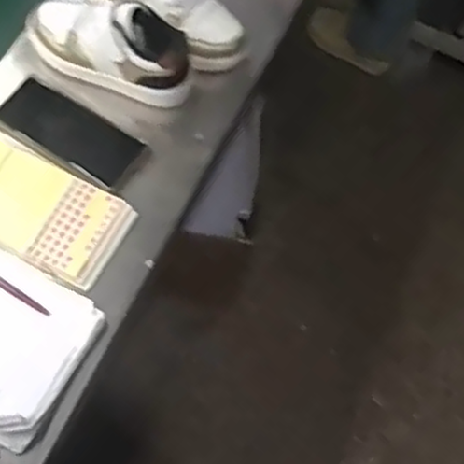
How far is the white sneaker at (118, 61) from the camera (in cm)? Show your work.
Edges: (26, 20), (192, 81)
True span parallel to the image plane ≈ 19.0 cm
Apparent span = sqrt((192 - 26)^2 + (81 - 20)^2) = 177 px
Focal length ≈ 740 px
Distance = focal length * true span / apparent span = 740 * 19.0 / 177 = 79.4 cm
